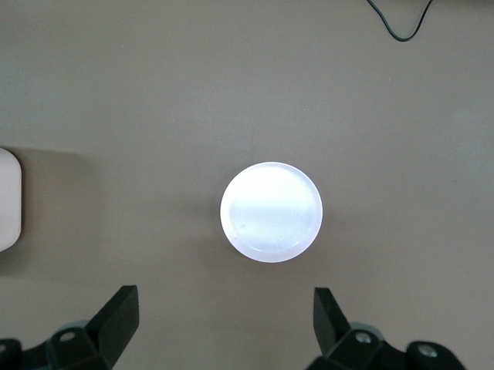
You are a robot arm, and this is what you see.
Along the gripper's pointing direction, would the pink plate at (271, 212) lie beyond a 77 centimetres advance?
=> no
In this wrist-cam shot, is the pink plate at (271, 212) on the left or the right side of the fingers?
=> right
